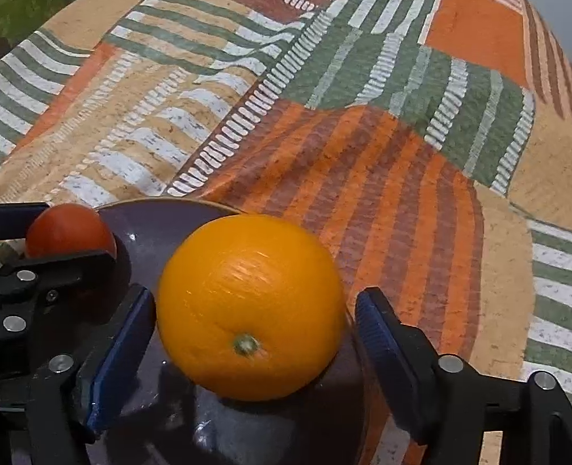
Q: How much further away from here is the surface at (198, 166) than the surface at (332, 399)? In cm, please. Roughly is fine.
A: 8 cm.
Q: I want to know how far the surface at (198, 166) is from the large orange seen at (252, 308). In cm, please. Roughly is fine.
A: 14 cm.
Q: Estimate how far from the lens the large orange seen at (252, 308) is. In cm, please. Roughly is fine.
A: 9 cm.
Q: The surface at (323, 209) — depth? In cm, please. Roughly is fine.
A: 19 cm.
Q: Does the surface at (13, 350) or the surface at (210, 4) sit farther from the camera?
A: The surface at (210, 4).
Q: please estimate depth for the surface at (503, 128)
In cm, please. Roughly is fine.
A: 23 cm.
Q: Estimate how far from the lens the surface at (454, 321) is. In cm, please. Roughly is fine.
A: 15 cm.
